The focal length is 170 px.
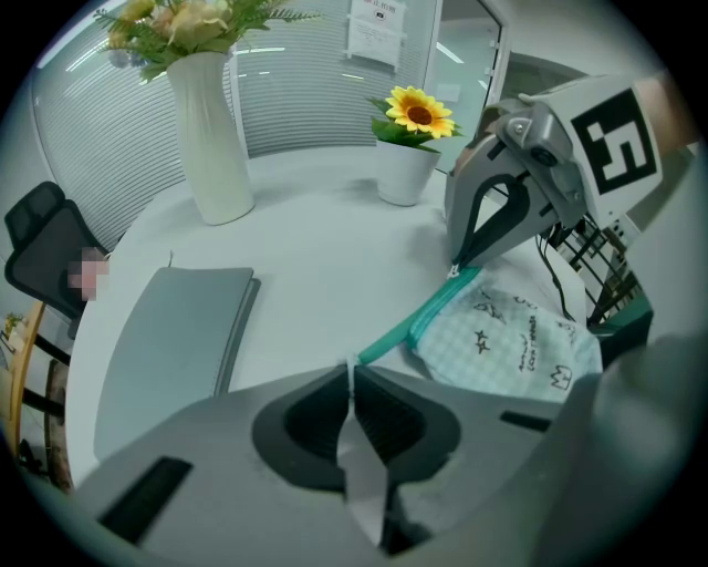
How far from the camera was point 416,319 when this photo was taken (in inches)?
4.60

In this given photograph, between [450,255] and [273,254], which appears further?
[273,254]

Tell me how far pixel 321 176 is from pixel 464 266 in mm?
361

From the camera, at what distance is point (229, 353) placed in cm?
9.9

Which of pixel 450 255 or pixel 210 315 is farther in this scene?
pixel 450 255

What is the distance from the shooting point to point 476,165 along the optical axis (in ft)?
0.296

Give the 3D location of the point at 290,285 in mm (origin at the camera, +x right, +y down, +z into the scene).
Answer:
(-58, 1, 152)

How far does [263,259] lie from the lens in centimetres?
17.0

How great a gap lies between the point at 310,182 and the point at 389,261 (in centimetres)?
27.7

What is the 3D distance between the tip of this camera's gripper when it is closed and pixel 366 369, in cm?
0.6

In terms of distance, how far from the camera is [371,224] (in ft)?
0.742

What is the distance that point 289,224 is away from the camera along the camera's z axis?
0.704 feet

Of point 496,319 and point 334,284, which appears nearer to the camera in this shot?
point 496,319

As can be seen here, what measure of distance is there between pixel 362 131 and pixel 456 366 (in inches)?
49.33

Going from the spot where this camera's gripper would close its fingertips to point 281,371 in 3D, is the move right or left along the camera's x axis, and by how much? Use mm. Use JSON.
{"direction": "left", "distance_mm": 58}

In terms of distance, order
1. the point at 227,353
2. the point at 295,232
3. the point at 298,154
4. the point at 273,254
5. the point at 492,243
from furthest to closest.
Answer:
1. the point at 298,154
2. the point at 295,232
3. the point at 273,254
4. the point at 492,243
5. the point at 227,353

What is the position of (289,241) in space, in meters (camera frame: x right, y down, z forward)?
(-0.076, -0.051, 0.191)

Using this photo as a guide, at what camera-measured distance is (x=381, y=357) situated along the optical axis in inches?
4.73

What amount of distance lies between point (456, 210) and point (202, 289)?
231 millimetres

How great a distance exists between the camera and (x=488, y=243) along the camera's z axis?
0.122 metres

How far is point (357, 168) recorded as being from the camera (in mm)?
410

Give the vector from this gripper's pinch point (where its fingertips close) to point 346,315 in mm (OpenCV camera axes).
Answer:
(-13, -28, 27)

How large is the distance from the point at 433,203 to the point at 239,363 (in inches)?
15.26

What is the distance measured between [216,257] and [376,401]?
22.2cm

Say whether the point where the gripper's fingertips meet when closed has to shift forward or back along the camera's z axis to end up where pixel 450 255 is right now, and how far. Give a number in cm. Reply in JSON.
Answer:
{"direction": "forward", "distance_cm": 4.1}

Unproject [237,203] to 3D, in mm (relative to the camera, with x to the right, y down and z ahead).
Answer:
(-175, -124, 211)

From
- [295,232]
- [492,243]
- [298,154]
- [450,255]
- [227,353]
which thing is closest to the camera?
[227,353]
